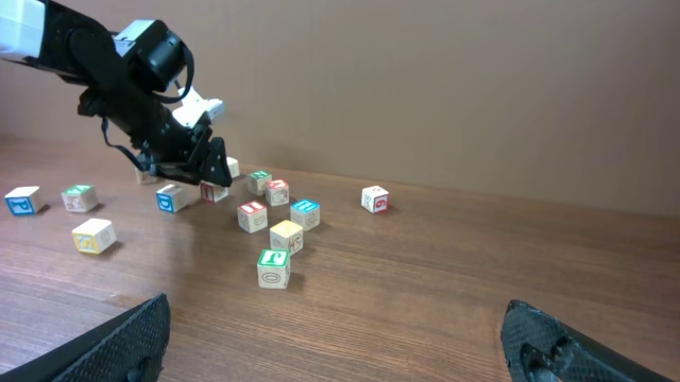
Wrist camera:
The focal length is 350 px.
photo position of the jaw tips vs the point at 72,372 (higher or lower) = higher
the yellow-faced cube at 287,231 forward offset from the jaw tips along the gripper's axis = 28.5 centimetres
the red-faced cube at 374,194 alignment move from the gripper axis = 5.4 centimetres to the right and 15.0 centimetres down
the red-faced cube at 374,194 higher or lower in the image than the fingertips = higher
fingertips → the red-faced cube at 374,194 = 42.8 centimetres
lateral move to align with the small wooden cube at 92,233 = 28.7 centimetres to the left
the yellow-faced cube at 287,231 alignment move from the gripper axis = 6.1 centimetres to the left and 14.8 centimetres down
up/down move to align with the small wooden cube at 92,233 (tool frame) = 14.2 centimetres down
